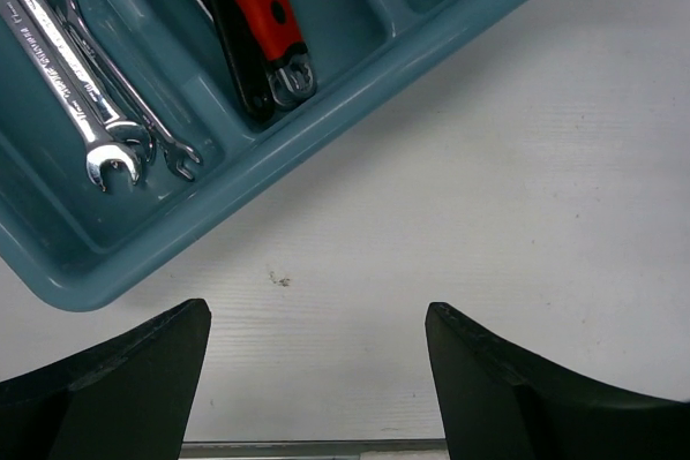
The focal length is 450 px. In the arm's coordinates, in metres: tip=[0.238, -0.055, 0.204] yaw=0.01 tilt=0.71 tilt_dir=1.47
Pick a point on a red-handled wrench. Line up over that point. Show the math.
Red-handled wrench: at (267, 22)
Where the gripper would land: (302, 235)
Gap right in the image ≈ -0.022 m
Gap up in the image ≈ 0.135 m
Image right, in the arm's axes = (cos(yaw), sin(yaw)) = (cos(0.01), sin(0.01)) = (1.000, 0.010)
Image up, in the arm's axes = (-sin(yaw), cos(yaw)) = (-0.010, 1.000)
Move = gap right × image right + gap up × image up = -0.022 × (1.000, 0.010) + 0.135 × (-0.010, 1.000) = (-0.023, 0.135) m
New position = tip + move = (0.238, -0.055) + (-0.023, 0.135) = (0.215, 0.080) m
Length of the move = √((-0.023)² + 0.135²) = 0.137 m
Lined up already (within 0.02 m)? 0.137 ≥ 0.02, so no
